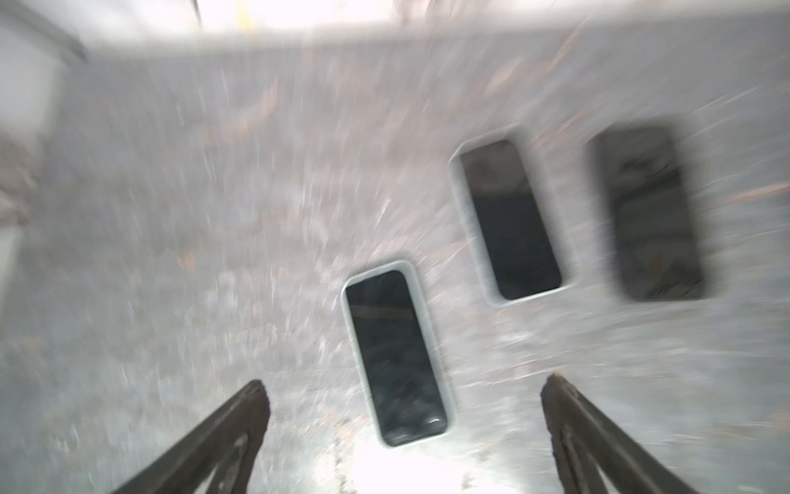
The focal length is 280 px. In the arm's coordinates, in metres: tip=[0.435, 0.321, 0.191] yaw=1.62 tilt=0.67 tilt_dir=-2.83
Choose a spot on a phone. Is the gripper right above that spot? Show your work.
Phone: at (388, 323)
Spot straight below the gripper: (441, 327)
Offset right in the image ≈ -0.054 m
Offset up in the image ≈ 0.003 m
Image right, in the arm's axes = (cos(yaw), sin(yaw)) = (cos(1.62), sin(1.62)) = (-0.049, 0.999)
Image up, in the arm's axes = (-sin(yaw), cos(yaw)) = (-0.999, -0.049)
Move = offset right × image right + offset up × image up = -0.054 × (-0.049, 0.999) + 0.003 × (-0.999, -0.049) = (0.000, -0.054) m
Target = tip + move = (0.435, 0.321) + (0.000, -0.054) = (0.435, 0.267) m
Length of the move = √(0.000² + (-0.054)²) = 0.054 m
Lined up (within 0.02 m)? 0.054 ≥ 0.02, so no
